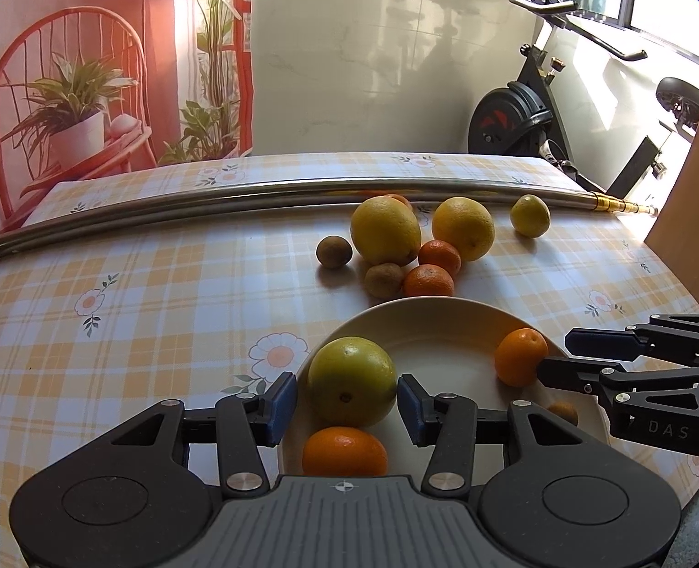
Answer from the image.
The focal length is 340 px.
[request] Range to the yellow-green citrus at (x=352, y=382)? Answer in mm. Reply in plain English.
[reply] The camera is separated from the yellow-green citrus at (x=352, y=382) by 142 millimetres.
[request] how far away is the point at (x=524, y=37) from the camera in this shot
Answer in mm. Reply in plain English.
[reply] The point at (x=524, y=37) lies at roughly 1154 millimetres from the camera.
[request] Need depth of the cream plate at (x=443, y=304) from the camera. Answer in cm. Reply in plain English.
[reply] Measured from the camera, the cream plate at (x=443, y=304) is 22.6 centimetres away.
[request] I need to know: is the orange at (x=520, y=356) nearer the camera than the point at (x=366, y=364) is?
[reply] Nope
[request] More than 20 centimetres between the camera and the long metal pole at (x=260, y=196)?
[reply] Yep
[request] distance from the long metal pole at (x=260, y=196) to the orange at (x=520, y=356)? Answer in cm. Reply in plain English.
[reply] A string stretched from the long metal pole at (x=260, y=196) to the orange at (x=520, y=356) would measure 26.8 centimetres.
